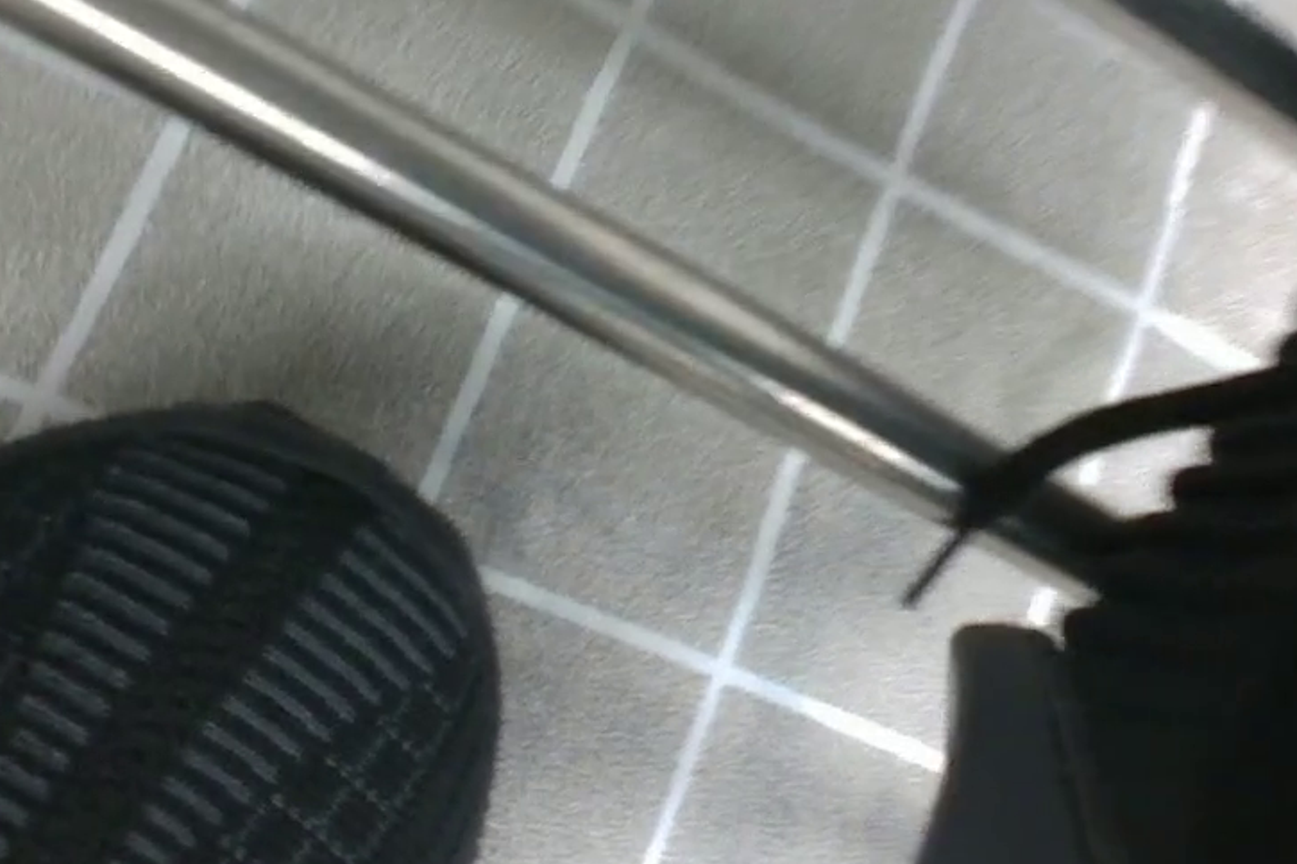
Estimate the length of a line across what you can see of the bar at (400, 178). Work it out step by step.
Actual span ≈ 1.0 cm
Edge pixels: (378, 220), (432, 119)
Span in pixels = √((432 − 378)² + (220 − 119)²) = 115 px
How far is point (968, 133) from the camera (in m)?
0.25
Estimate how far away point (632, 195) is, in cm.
22.8
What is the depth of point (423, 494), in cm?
21.5
